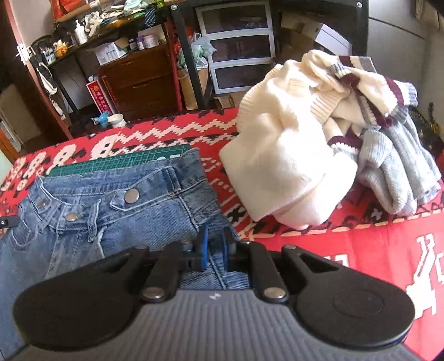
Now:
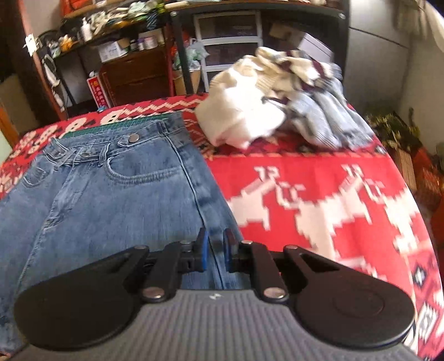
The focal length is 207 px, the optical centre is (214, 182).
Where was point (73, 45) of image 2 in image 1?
[68, 50]
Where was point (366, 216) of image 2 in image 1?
[432, 307]
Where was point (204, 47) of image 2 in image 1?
[210, 42]
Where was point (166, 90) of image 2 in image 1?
[171, 92]
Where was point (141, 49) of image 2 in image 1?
[142, 48]
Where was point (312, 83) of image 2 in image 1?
[388, 114]
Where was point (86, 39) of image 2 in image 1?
[81, 42]
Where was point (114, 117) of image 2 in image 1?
[107, 147]
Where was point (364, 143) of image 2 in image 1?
[434, 195]
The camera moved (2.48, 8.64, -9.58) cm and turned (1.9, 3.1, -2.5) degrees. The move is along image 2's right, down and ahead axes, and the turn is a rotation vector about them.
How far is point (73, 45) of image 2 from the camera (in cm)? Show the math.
In image 1: (68, 50)
Lens distortion: too large to triangulate
Estimated depth ≈ 106.3 cm
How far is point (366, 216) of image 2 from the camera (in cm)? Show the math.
In image 1: (432, 307)
Lens distortion: too large to triangulate
Estimated depth ≈ 17.3 cm
